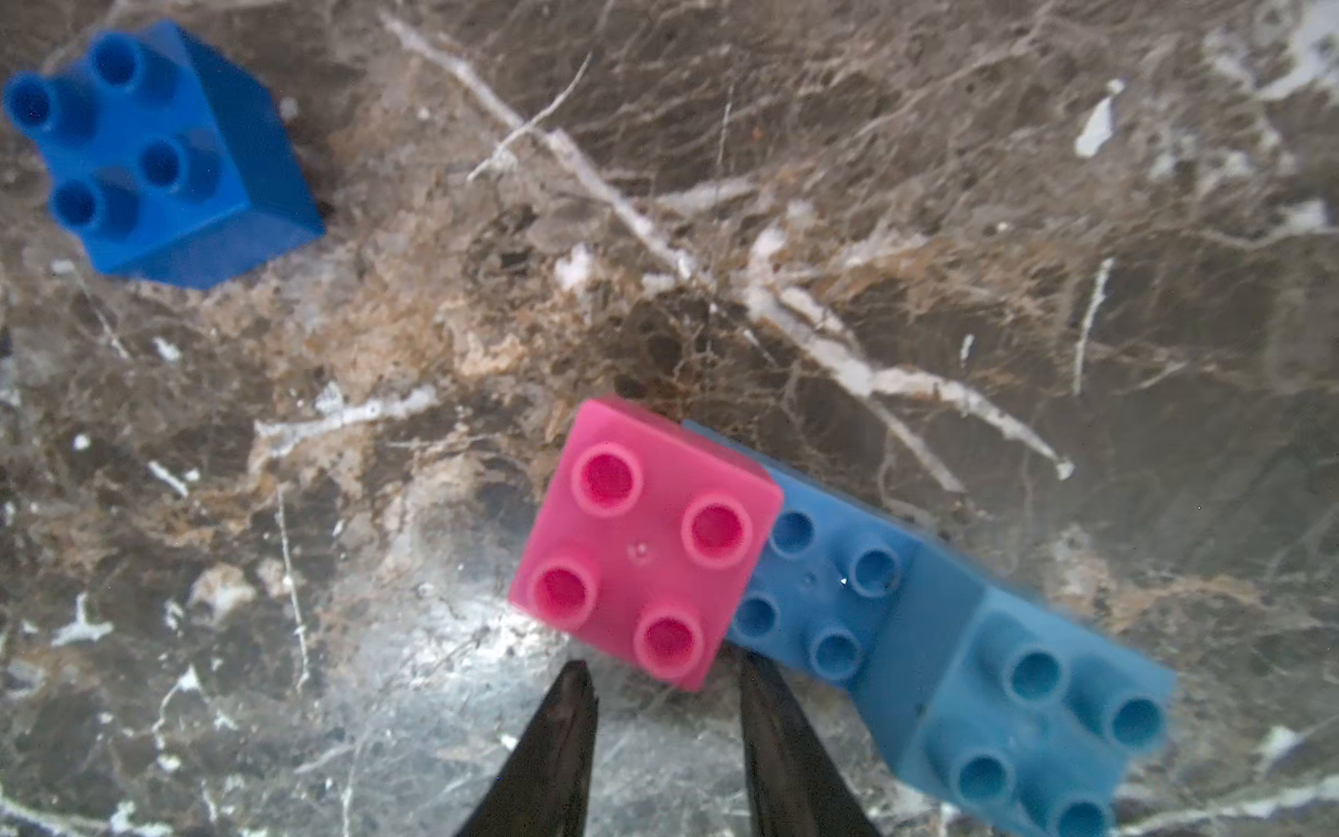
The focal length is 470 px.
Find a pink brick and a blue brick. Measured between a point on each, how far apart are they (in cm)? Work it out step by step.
Pink brick: at (657, 513), depth: about 6.9 cm
Blue brick: at (155, 129), depth: about 8.1 cm
Gap across the image: about 10.6 cm
Depth gap = 8.1 - 6.9 = 1.2 cm
Distance = sqrt(gap across the image^2 + depth gap^2) = sqrt(10.6^2 + 1.2^2) = 10.7 cm
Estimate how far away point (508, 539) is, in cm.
10.8
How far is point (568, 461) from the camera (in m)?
0.069
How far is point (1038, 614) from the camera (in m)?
0.068
